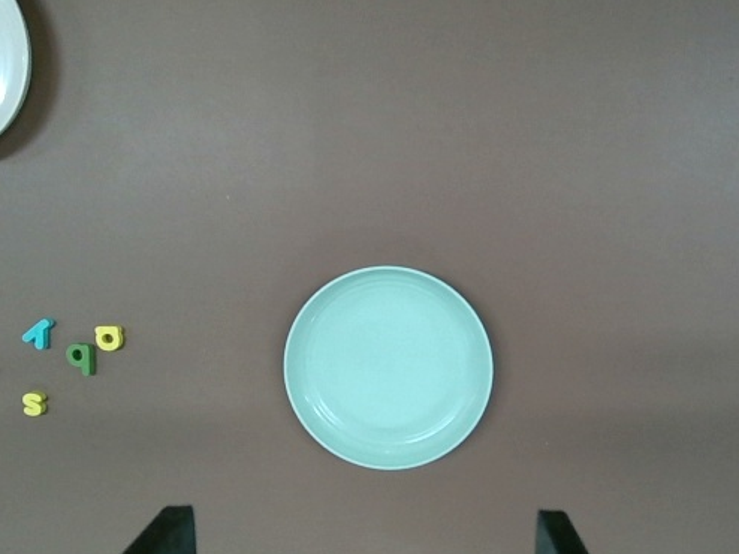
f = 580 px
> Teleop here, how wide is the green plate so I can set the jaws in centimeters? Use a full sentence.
The green plate is approximately 20.0cm in width.
